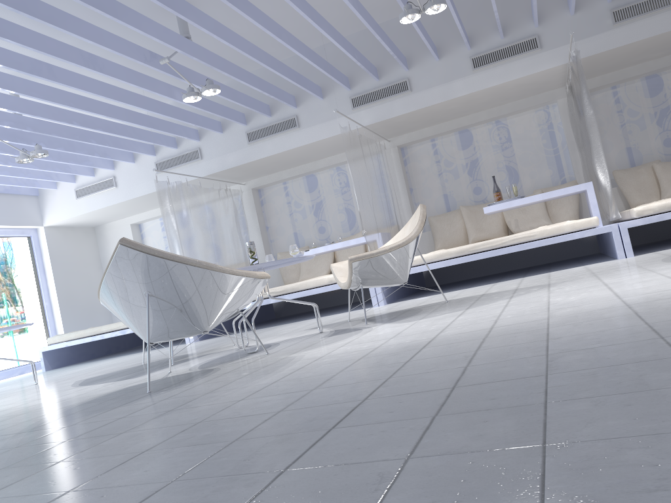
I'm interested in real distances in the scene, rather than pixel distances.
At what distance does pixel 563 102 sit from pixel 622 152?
0.91 m

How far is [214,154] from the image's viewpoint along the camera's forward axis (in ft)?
24.2

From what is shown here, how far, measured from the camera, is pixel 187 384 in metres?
2.74

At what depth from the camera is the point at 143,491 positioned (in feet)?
3.81

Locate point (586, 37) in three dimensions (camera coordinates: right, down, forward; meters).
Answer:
(2.53, -2.15, 5.85)

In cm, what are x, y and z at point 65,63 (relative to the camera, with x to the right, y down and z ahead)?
(-275, -191, 593)

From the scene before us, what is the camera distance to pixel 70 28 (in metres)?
4.14

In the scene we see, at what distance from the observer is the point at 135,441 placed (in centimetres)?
167

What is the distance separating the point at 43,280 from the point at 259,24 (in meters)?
5.66

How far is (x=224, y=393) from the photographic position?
2.21m

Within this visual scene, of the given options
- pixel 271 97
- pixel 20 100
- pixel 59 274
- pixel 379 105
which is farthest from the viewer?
pixel 59 274

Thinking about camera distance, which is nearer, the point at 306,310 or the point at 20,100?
the point at 20,100

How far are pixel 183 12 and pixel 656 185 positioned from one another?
17.3 feet

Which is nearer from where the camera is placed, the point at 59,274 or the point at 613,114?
the point at 613,114

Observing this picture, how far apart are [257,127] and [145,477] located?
6266 millimetres

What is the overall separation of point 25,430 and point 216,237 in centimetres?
512

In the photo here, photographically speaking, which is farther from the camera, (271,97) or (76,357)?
(76,357)

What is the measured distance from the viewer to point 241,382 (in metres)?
2.41

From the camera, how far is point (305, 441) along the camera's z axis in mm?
1276

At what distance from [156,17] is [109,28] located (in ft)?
1.50

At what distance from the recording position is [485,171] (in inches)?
291

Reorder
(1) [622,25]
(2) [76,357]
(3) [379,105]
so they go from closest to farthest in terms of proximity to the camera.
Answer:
(1) [622,25]
(3) [379,105]
(2) [76,357]

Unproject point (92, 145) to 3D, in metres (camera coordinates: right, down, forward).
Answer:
(-2.98, -1.31, 7.14)
